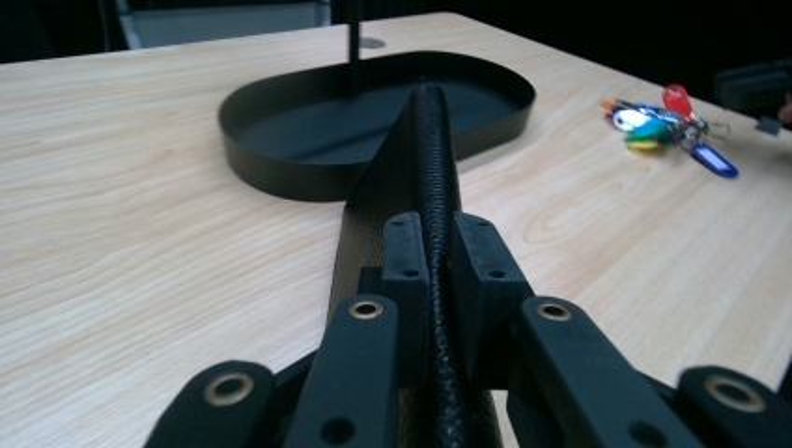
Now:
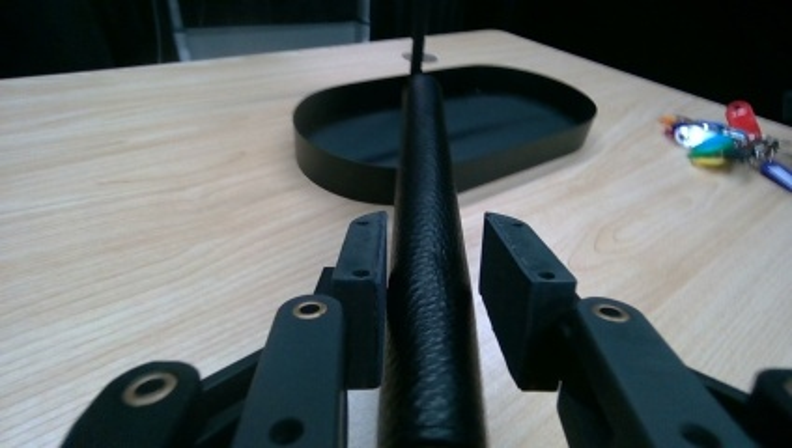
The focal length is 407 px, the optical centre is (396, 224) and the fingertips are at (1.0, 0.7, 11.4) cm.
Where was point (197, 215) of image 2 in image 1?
[113, 221]
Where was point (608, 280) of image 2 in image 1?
[532, 271]
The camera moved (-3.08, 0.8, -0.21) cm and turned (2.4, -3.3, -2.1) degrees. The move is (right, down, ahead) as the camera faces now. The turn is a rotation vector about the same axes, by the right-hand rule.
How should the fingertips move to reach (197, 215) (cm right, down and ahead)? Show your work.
Match in image 1: (113, 221)
Lens distortion: small
With the camera's turn undone = (113, 221) rotated by (-2.4, 3.3, 2.1) degrees = (146, 228)
Parallax in x = 146 - 197 = -51 px
Pixels from centre = 146 - 396 = -250 px
Depth = (focal length × move right - pixels from centre × move ahead) / parallax = (407 × (-3.08) - (-250) × (-0.21)) / (-51) = (-1253.56 - 52.5) / (-51) = -1306.06 / (-51) = 25.6 cm
Right of the camera = (x - centre x) × depth / focal length = (197 - 396) × 25.6 / 407 = -12.5 cm
Down from the camera = (y - centre y) × depth / focal length = (215 - 224) × 25.6 / 407 = -0.6 cm
Offset = (right, down, depth) - fingertips = (-12.5, -0.6, 25.6) - (1.0, 0.7, 11.4) = (-13.5, -1.3, 14.2) cm
Between the fingers? no
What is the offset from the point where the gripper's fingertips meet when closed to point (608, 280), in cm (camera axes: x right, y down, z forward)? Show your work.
Match in image 1: (532, 271)
Lens distortion: small
With the camera's turn undone = (532, 271) rotated by (-2.4, 3.3, 2.1) degrees = (557, 295)
Parallax in x = 557 - 608 = -51 px
Pixels from centre = 557 - 396 = 161 px
Depth = (focal length × move right - pixels from centre × move ahead) / parallax = (407 × (-3.08) - 161 × (-0.21)) / (-51) = (-1253.56 - (-33.81)) / (-51) = -1219.75 / (-51) = 23.9 cm
Right of the camera = (x - centre x) × depth / focal length = (608 - 396) × 23.9 / 407 = 12.4 cm
Down from the camera = (y - centre y) × depth / focal length = (280 - 224) × 23.9 / 407 = 3.3 cm
Offset = (right, down, depth) - fingertips = (12.4, 3.3, 23.9) - (1.0, 0.7, 11.4) = (11.4, 2.6, 12.5) cm
Between the fingers? no
